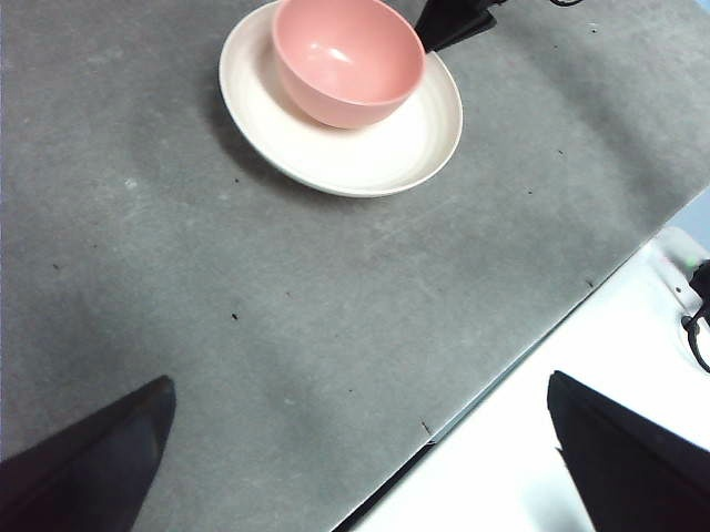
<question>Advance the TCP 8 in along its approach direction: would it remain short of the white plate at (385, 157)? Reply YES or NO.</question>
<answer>YES</answer>
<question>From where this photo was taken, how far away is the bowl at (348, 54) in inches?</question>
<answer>19 in</answer>
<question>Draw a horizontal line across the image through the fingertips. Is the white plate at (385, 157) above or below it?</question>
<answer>above</answer>
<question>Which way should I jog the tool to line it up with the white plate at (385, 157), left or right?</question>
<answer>right</answer>
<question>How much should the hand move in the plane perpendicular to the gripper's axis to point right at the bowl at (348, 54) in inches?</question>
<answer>1 in left; 4 in up</answer>
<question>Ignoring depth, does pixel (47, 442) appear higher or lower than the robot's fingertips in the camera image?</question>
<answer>lower</answer>
